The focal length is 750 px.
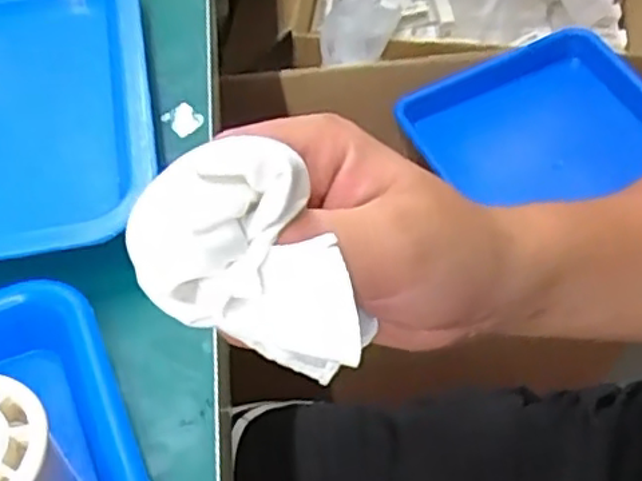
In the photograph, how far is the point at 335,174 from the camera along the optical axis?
238 mm

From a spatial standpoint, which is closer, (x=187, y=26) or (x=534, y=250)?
(x=534, y=250)

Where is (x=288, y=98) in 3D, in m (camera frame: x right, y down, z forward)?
(-0.040, -0.167, 0.906)

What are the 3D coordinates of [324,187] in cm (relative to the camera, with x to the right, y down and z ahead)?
(0.1, -1.6, 23.9)

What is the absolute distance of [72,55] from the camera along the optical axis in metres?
0.49

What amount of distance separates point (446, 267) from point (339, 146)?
0.166 ft

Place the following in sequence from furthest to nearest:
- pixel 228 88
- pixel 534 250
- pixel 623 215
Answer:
1. pixel 228 88
2. pixel 623 215
3. pixel 534 250

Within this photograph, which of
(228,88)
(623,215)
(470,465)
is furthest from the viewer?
(228,88)

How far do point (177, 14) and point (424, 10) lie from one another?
0.82 meters

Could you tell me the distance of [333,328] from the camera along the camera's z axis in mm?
211

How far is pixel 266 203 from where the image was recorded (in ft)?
0.68

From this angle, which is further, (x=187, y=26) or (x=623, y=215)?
(x=187, y=26)

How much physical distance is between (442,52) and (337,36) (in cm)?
13.0

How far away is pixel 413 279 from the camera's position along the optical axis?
22.6 cm

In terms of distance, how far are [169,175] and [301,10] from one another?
106.5 cm

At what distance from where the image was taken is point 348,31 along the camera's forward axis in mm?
974

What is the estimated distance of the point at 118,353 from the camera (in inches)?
13.67

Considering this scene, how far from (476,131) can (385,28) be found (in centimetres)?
19.3

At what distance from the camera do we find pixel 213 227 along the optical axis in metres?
0.20

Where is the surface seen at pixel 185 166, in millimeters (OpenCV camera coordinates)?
(-36, -19, 201)

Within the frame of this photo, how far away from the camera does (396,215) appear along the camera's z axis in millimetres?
227

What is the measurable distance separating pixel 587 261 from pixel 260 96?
2.156ft
